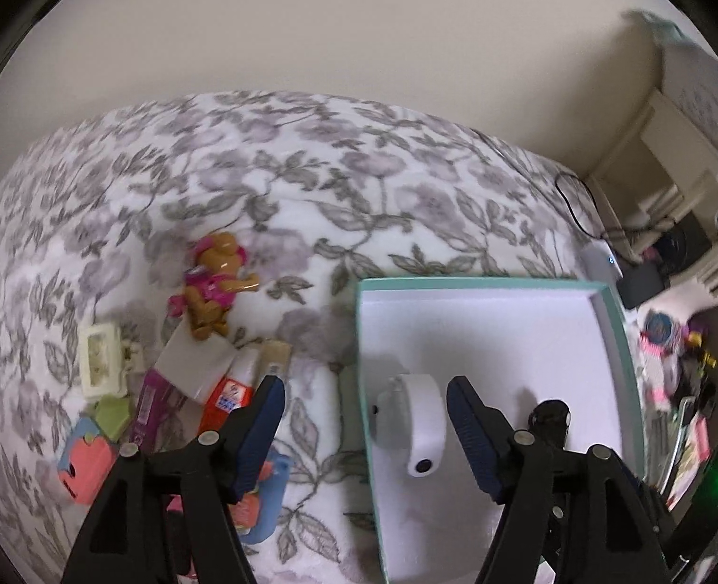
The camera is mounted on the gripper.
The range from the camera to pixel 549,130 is 15.1 in.
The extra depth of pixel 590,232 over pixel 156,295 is 5.8 in.
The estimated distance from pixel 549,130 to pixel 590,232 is 8.3 in.
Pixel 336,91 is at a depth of 14.1 in.
